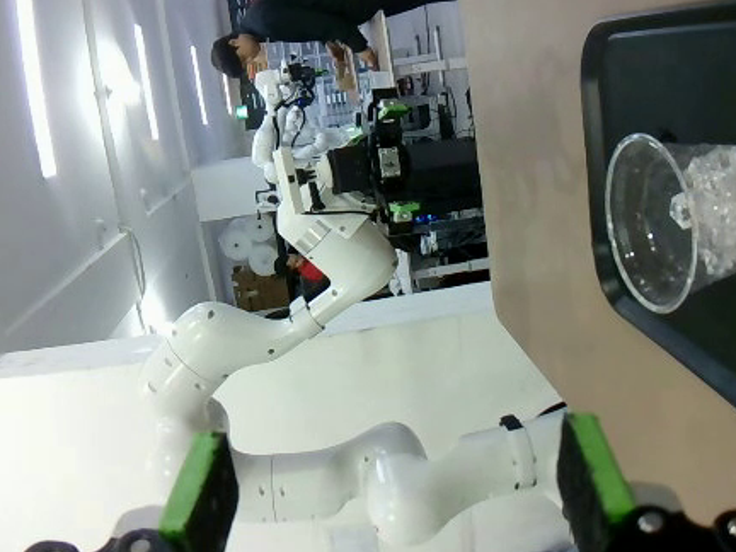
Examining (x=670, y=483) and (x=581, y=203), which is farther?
(x=581, y=203)

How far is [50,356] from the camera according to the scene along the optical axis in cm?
194.0

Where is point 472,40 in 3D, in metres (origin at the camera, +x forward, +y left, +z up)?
(0.879, -0.163, 0.361)

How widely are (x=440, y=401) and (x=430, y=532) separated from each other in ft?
3.877

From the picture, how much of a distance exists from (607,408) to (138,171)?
4.410m

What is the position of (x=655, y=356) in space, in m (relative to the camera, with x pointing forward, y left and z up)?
(0.503, -0.258, -0.074)

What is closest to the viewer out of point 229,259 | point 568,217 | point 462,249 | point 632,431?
point 632,431

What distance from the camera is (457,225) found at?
128.92 inches

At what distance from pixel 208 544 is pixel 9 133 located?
2.988m

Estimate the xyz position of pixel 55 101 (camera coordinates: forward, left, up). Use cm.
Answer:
(301.1, 175.6, 96.9)

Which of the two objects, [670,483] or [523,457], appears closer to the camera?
[670,483]

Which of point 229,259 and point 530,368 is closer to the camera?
point 530,368

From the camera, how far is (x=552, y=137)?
65.1 centimetres

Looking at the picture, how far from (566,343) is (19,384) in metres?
1.770

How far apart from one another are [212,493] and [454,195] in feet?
8.815

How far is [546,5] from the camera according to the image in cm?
58.9

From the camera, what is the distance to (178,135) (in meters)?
5.421

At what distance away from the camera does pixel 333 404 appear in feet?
6.415

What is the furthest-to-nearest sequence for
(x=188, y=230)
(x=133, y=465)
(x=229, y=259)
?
(x=229, y=259)
(x=188, y=230)
(x=133, y=465)

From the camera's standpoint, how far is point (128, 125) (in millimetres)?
4272

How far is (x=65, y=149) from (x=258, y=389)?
212.0 cm

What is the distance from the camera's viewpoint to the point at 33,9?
272.2cm

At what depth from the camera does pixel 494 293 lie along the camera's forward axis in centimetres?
101.5
